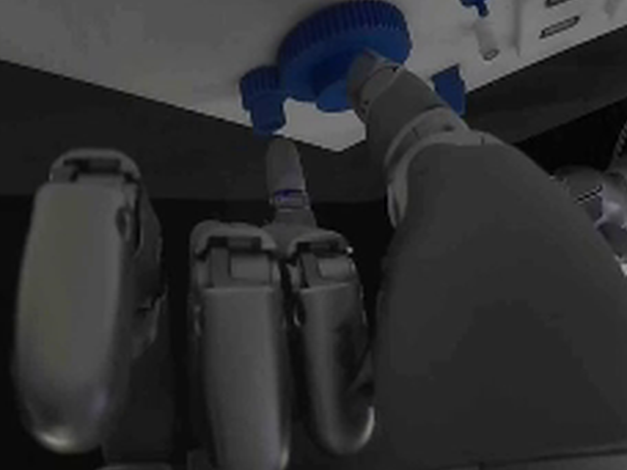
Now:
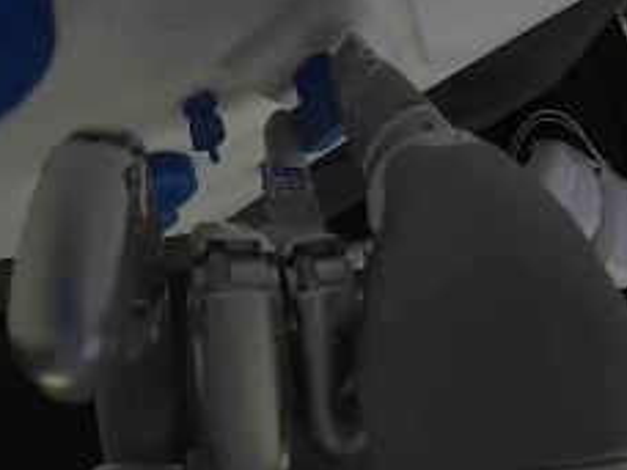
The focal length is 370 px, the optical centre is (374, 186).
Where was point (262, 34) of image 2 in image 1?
out of view
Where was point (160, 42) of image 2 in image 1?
out of view
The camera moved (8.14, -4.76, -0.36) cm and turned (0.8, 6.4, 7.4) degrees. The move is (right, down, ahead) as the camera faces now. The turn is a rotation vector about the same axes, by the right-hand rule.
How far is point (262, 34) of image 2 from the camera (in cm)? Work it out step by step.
In image 1: out of view, so can't triangulate
Estimated depth ≈ 12.0 cm
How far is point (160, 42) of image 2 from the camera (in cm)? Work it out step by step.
In image 1: out of view, so can't triangulate
Estimated depth ≈ 9.8 cm
